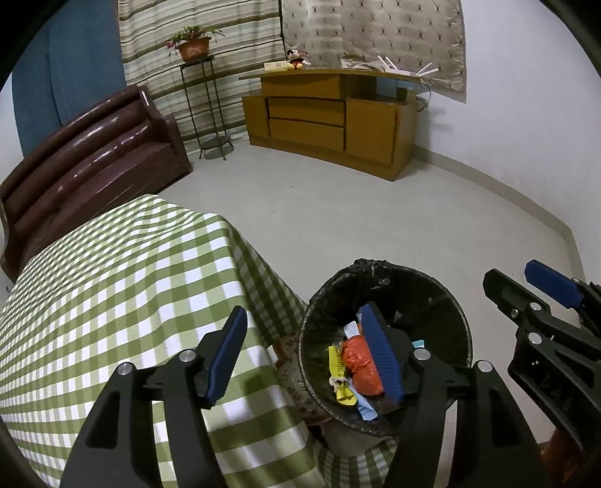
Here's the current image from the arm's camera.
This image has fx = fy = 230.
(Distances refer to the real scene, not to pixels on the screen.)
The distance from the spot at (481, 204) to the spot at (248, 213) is 4.9 ft.
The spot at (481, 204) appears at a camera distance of 3.9 ft.
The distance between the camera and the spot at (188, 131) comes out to 5.6 ft.
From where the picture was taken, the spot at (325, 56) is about 4.5 ft away.
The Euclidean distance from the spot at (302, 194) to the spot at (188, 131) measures 4.5 ft.
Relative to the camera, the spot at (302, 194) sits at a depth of 4.3 ft.
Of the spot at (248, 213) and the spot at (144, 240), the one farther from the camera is the spot at (248, 213).
